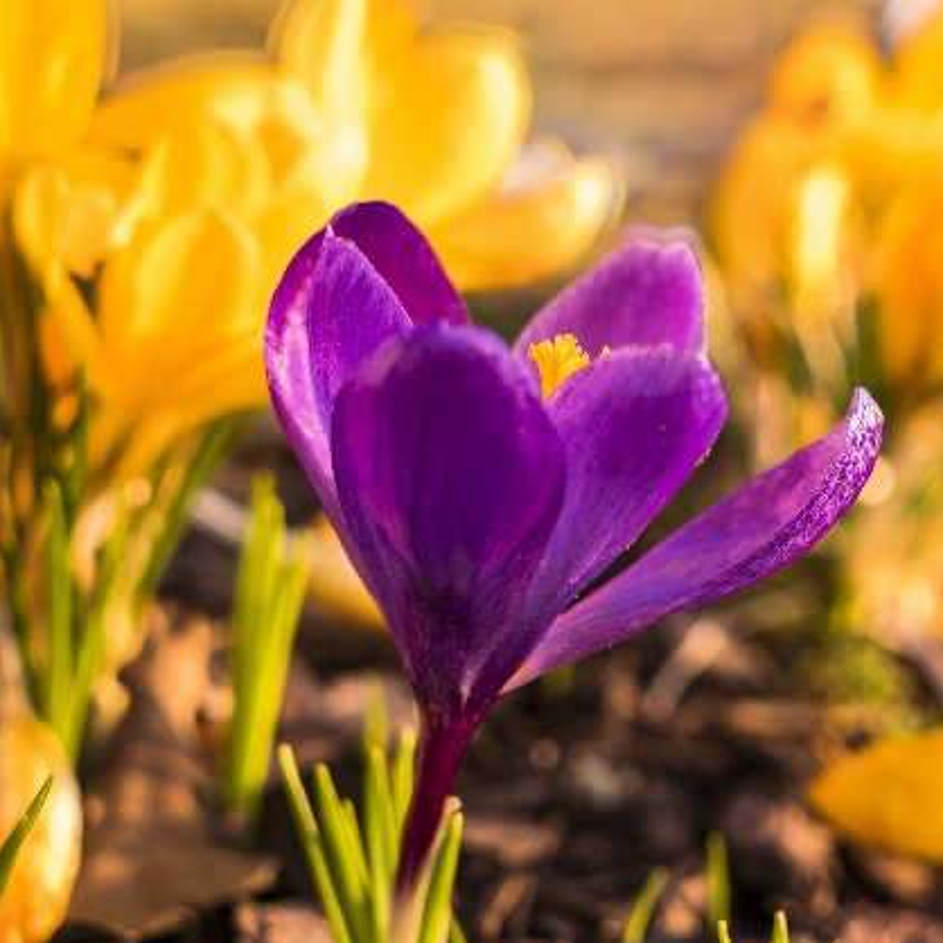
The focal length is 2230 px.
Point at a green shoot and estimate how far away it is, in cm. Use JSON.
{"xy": [260, 646], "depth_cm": 25.3}
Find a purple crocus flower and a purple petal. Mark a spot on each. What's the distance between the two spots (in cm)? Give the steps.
Purple crocus flower: at (522, 468), depth: about 18.4 cm
Purple petal: at (450, 501), depth: about 18.5 cm
Gap across the image: about 0.7 cm
Depth gap = 18.5 - 18.4 = 0.1 cm
Distance = sqrt(gap across the image^2 + depth gap^2) = sqrt(0.7^2 + 0.1^2) = 0.7 cm
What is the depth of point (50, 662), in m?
0.243
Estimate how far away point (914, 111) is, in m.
0.338
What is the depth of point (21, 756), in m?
0.232
